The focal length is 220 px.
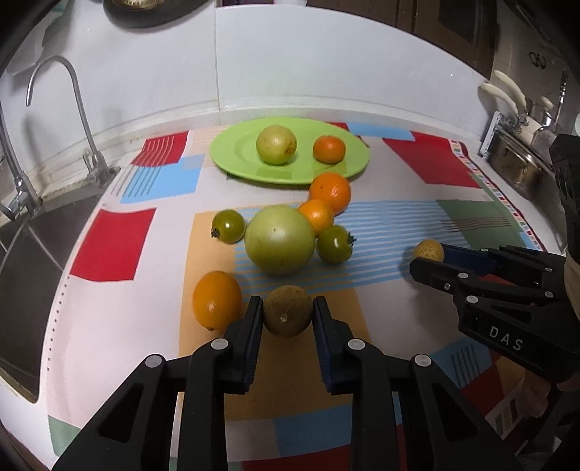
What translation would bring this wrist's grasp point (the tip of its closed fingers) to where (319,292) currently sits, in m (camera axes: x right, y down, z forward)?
(0.024, -0.001, 0.028)

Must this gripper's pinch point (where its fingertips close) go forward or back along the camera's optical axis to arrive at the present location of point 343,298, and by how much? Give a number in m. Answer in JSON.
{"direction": "forward", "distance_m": 0.025}

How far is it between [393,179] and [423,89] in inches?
11.98

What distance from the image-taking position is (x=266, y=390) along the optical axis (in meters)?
0.112

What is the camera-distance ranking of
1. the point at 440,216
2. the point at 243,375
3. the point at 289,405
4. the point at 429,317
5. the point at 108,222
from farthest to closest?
the point at 440,216 → the point at 108,222 → the point at 429,317 → the point at 289,405 → the point at 243,375

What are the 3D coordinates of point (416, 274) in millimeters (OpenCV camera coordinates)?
(96, 21, 146)

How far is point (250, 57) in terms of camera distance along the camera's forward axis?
272mm

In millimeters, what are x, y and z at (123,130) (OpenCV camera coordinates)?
(-321, -226, 303)

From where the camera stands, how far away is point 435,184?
0.278m

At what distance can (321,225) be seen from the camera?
0.568 feet

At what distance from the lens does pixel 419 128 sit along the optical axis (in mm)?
394

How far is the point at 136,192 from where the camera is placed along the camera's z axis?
0.233 meters

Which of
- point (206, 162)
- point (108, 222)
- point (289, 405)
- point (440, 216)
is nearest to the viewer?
point (289, 405)

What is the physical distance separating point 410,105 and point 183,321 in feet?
1.816

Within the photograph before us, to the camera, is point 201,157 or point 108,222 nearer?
point 108,222

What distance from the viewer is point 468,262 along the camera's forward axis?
131 millimetres

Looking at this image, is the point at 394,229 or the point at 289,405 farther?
the point at 394,229

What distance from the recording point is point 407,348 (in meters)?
0.129

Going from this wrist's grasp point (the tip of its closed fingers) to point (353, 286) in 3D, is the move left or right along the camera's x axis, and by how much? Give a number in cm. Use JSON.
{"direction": "right", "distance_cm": 5.1}

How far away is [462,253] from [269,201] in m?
0.186

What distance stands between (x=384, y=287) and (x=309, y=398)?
101 millimetres

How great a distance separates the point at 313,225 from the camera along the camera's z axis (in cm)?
17.2

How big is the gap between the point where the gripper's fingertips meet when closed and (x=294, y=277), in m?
0.038

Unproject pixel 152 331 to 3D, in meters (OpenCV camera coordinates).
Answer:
(-0.096, 0.061, 0.129)

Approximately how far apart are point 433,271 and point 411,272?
0.021 m

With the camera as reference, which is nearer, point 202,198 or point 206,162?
point 202,198

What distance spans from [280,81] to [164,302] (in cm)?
38.3
